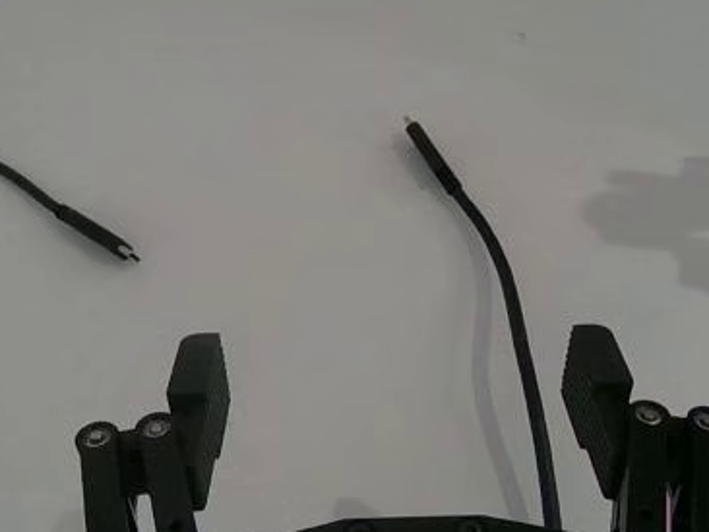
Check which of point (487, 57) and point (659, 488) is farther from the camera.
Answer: point (487, 57)
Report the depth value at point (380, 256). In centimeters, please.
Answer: 29
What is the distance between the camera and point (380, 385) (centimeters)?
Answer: 26
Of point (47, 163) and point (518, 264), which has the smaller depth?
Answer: point (518, 264)
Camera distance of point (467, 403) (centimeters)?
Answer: 25
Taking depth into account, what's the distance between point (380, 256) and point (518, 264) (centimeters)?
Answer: 5
